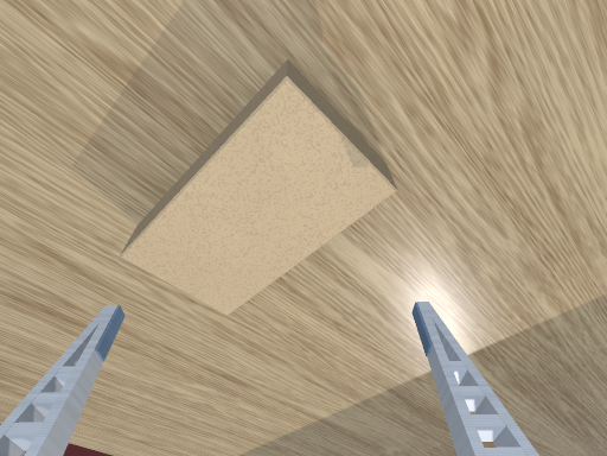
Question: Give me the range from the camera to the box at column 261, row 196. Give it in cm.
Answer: From the lens, the box at column 261, row 196 is about 13.1 centimetres away.

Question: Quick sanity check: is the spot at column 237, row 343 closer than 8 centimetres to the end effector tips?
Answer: Nope

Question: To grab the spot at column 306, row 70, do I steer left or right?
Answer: To grasp the spot at column 306, row 70, the jaws have to slide right.

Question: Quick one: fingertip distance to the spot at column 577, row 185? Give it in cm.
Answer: The distance from the fingertips to the spot at column 577, row 185 is 14.6 centimetres.

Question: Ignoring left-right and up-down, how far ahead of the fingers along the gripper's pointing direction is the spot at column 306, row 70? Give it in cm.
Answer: Along the tool axis, the spot at column 306, row 70 sits beyond the tool tip by 5.2 centimetres.

